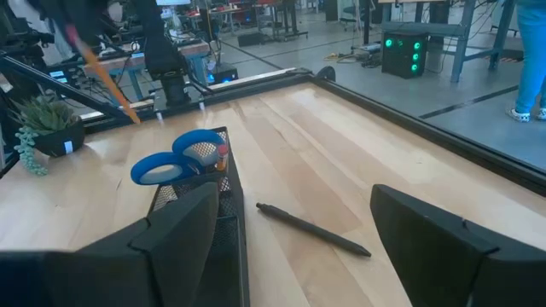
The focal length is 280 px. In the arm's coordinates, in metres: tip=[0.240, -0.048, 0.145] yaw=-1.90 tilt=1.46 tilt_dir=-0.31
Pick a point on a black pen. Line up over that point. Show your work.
Black pen: pixel (270, 210)
Spot straight below the gripper: below the picture
Offset right in the picture ≈ -0.037 m
Offset up in the picture ≈ 0.183 m
Picture right, in the arm's axes = (cos(yaw), sin(yaw)) = (cos(-1.90), sin(-1.90)) = (-0.323, -0.946)
Picture up, in the arm's axes = (-sin(yaw), cos(yaw)) = (0.946, -0.323)
Move = offset right * picture right + offset up * picture up = -0.037 * (-0.323, -0.946) + 0.183 * (0.946, -0.323) = (0.185, -0.024) m
Goal = tip + move = (0.240, -0.048) + (0.185, -0.024) = (0.425, -0.072) m
Length of the move = sqrt(0.185^2 + (-0.024)^2) = 0.187 m
Lined up to begin with (within 0.02 m)? 0.187 >= 0.02, so no
